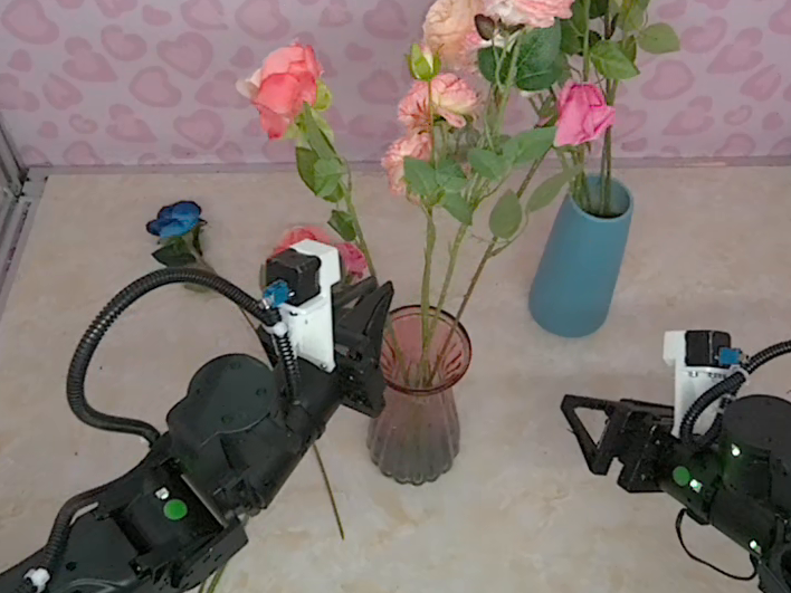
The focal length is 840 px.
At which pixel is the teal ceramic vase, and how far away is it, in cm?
(572, 296), 103.9 cm
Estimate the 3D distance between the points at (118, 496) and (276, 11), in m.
0.704
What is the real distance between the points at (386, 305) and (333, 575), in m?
0.347
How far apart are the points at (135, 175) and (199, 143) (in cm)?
10.5
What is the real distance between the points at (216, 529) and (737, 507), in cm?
39.2
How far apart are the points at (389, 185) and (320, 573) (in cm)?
41.5
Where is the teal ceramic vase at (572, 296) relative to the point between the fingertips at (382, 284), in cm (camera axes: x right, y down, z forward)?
24.1, 3.4, 34.3
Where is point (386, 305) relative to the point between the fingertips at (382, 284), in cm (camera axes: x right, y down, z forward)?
0.3, 1.7, -1.2
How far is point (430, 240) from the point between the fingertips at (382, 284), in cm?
9.5
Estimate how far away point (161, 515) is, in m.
0.549
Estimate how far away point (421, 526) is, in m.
0.893
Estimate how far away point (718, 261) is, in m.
1.125
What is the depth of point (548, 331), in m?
1.051
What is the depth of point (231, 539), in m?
0.558
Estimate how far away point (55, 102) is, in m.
1.178
